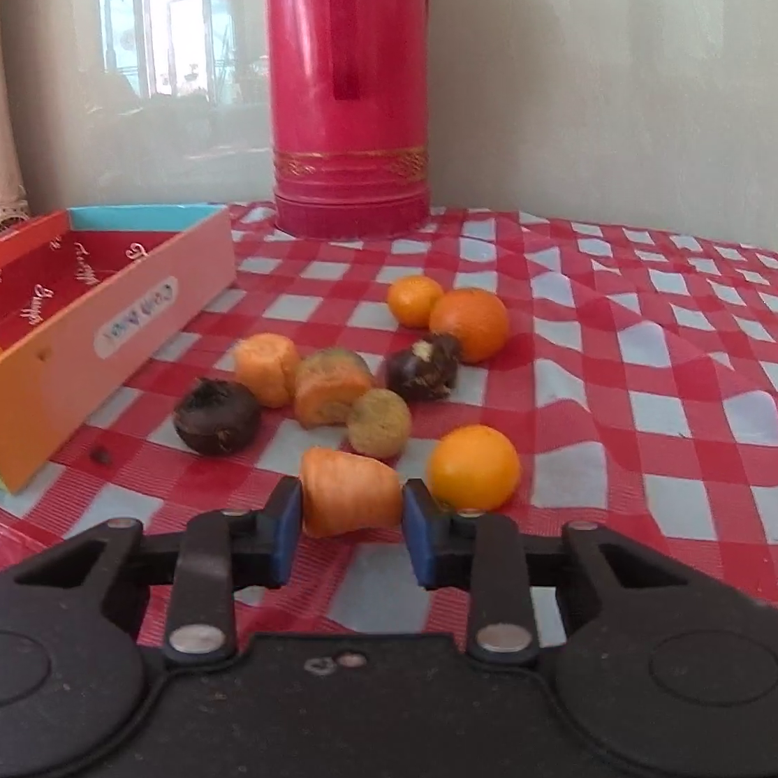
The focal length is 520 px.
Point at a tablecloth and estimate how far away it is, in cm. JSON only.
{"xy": [678, 383], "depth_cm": 24.8}
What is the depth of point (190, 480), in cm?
20.4
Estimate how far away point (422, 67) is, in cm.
40.7
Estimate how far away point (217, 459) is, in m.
0.215
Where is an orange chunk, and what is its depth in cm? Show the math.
Position in the image: (348, 496)
Edge pixels: (349, 452), (355, 532)
Span in the image = sqrt((355 - 349)**2 + (532 - 452)**2) = 80 px
Real span ~ 2.2 cm
Depth = focal length * real span / span in the image = 520 * 2.2 / 80 = 14.3 cm
